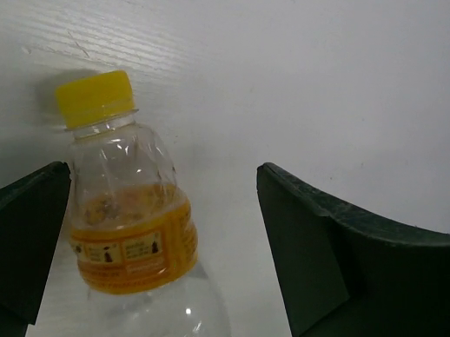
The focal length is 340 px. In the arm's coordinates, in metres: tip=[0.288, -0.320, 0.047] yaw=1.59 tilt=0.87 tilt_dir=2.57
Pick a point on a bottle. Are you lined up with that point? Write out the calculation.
Bottle: at (134, 232)
Spot straight below the gripper: (157, 167)
Gap right in the image: about -0.022 m
Gap up in the image: about -0.017 m
Image right, in the arm's axes = (cos(yaw), sin(yaw)) = (cos(1.59), sin(1.59)) = (-0.019, 1.000)
Image up, in the arm's axes = (-sin(yaw), cos(yaw)) = (-1.000, -0.019)
Move = gap right * image right + gap up * image up = -0.022 * (-0.019, 1.000) + (-0.017) * (-1.000, -0.019) = (0.017, -0.022) m
New position = tip + move = (0.288, -0.320) + (0.017, -0.022) = (0.305, -0.342) m
Length of the move = sqrt(0.017^2 + (-0.022)^2) = 0.028 m
Lined up (within 0.02 m)? 0.028 >= 0.02, so no
